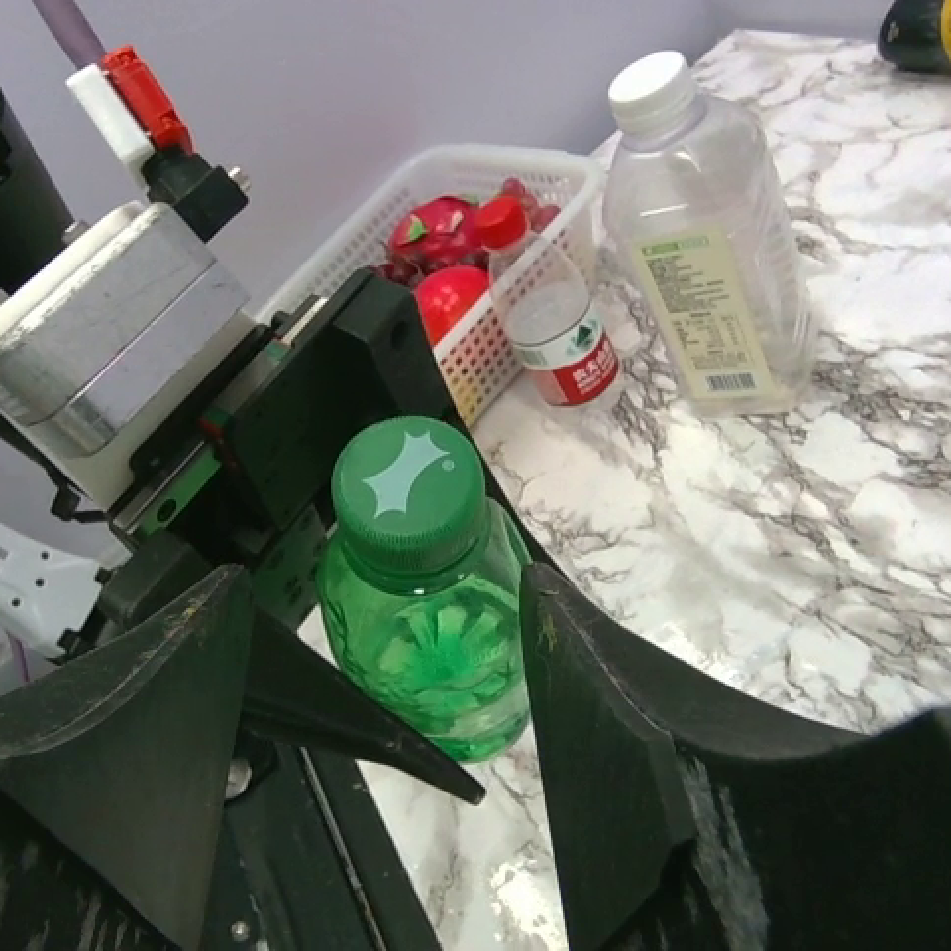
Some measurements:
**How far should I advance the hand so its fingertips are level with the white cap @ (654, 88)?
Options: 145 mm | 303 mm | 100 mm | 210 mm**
303 mm

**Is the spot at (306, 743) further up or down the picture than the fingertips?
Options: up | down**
down

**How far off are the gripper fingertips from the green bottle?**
10 mm

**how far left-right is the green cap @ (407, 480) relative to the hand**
right by 5 mm

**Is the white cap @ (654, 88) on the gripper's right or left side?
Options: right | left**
right

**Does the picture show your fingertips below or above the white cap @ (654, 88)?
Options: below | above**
below

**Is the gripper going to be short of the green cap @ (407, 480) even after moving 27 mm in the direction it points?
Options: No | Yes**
No

